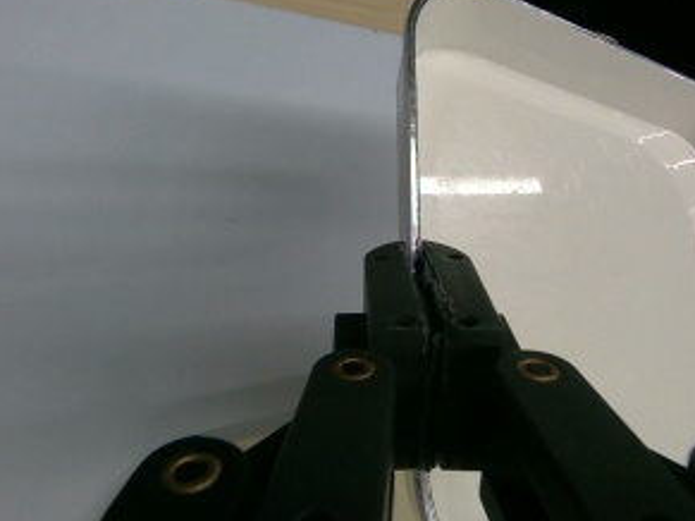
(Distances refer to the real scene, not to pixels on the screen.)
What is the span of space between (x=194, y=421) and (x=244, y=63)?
19.2 centimetres

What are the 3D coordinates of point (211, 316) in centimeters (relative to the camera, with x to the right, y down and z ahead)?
(-5.8, 2.4, 22.4)

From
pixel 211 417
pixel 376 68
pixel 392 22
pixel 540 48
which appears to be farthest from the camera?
pixel 392 22

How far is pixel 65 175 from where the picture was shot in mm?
220

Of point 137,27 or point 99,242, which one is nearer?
point 99,242

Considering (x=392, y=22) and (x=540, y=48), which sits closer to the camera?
(x=540, y=48)

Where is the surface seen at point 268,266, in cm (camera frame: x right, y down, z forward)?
(-3.7, 0.3, 24.6)

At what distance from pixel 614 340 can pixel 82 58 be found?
0.832 ft

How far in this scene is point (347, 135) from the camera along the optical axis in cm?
30.3

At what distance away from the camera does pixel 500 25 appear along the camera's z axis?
16.9 cm

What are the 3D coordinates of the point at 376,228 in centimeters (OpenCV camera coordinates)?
(1.6, -1.8, 28.5)

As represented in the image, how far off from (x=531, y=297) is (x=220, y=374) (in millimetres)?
129

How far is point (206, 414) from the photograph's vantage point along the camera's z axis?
0.206 m

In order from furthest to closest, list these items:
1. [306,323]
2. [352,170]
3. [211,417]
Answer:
1. [352,170]
2. [306,323]
3. [211,417]

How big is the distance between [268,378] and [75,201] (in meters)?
0.109

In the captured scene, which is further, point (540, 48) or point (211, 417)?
point (211, 417)

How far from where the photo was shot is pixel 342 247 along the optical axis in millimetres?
270

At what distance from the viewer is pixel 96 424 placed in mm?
189

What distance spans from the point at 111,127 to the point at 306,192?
3.78 inches

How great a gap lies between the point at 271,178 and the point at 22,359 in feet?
0.439

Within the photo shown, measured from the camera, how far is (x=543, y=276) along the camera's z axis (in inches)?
6.08

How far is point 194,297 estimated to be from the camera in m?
0.224

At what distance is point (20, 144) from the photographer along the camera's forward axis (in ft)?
0.711
